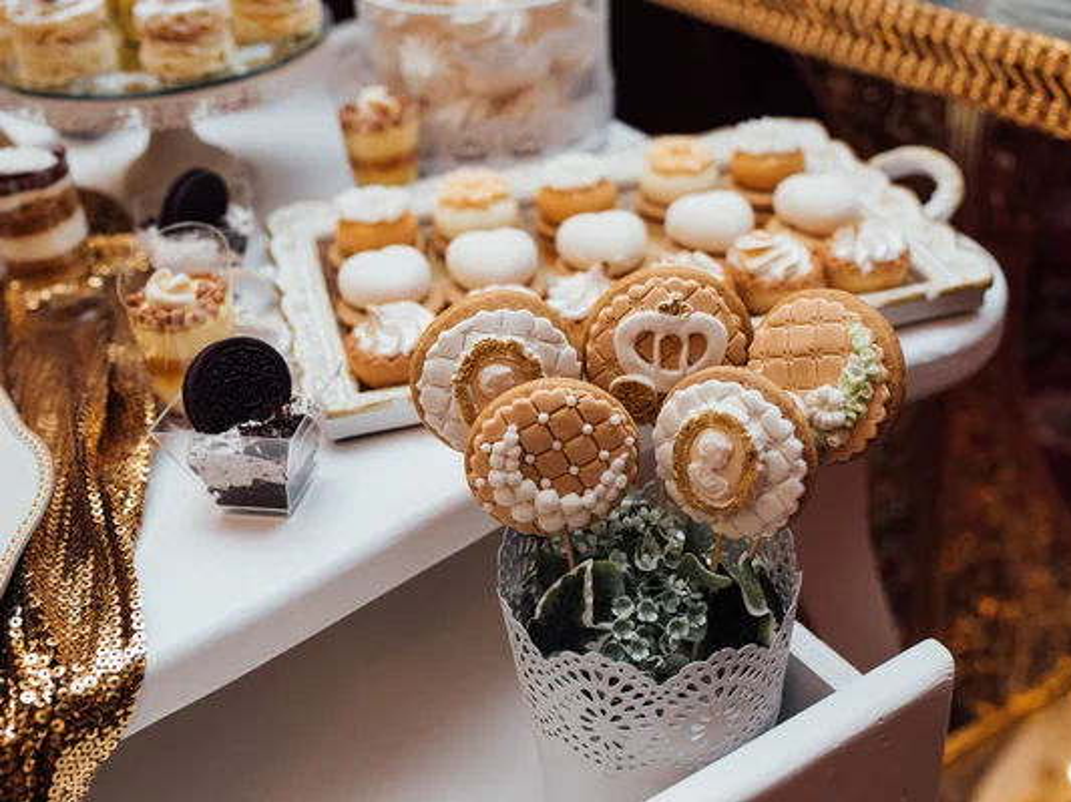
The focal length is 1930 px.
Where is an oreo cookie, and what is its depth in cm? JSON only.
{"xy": [236, 384], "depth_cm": 82.2}
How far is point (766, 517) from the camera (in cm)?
69.5
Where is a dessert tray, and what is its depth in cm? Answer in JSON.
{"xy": [877, 193], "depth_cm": 102.9}
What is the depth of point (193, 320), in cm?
89.3
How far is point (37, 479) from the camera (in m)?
0.83
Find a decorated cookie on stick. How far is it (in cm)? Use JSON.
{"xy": [734, 453], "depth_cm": 68.5}
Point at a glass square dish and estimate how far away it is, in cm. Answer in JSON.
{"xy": [246, 461], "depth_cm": 81.1}
